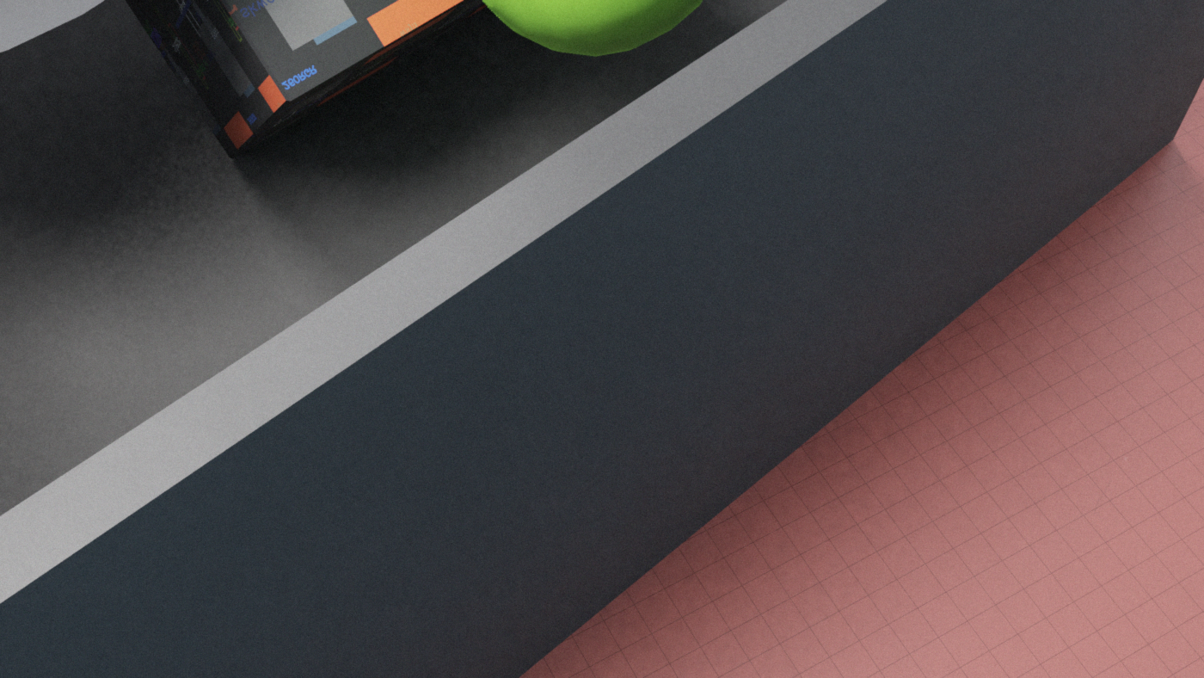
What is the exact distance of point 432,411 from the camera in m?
0.231

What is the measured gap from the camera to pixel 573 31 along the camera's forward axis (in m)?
0.339

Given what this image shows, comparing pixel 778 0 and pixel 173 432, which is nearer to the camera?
pixel 173 432

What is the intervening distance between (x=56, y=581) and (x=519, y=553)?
0.406 feet

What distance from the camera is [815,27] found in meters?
0.243

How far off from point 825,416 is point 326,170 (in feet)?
0.593

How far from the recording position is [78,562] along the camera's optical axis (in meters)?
0.191

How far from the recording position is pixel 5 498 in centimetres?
38.1

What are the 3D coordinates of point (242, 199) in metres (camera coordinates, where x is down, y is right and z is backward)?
(-0.045, -0.115, -0.439)

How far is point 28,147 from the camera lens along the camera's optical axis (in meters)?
0.452

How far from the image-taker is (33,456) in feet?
1.272

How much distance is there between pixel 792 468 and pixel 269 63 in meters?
0.180

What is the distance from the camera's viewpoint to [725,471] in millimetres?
359

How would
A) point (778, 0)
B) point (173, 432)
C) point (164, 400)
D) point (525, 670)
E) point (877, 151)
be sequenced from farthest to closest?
point (778, 0), point (164, 400), point (525, 670), point (877, 151), point (173, 432)

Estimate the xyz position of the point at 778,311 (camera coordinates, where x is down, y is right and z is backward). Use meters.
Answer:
(-0.006, 0.040, -0.310)

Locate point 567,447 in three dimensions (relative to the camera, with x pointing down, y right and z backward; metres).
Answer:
(0.022, -0.007, -0.279)

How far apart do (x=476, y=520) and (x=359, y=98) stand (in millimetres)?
231

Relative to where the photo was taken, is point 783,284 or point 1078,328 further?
point 1078,328

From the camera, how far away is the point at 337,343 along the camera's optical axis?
0.207m

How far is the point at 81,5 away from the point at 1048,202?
268mm

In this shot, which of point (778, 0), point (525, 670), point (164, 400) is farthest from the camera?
point (778, 0)

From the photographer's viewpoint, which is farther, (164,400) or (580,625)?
(164,400)

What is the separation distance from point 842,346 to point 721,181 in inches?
4.72
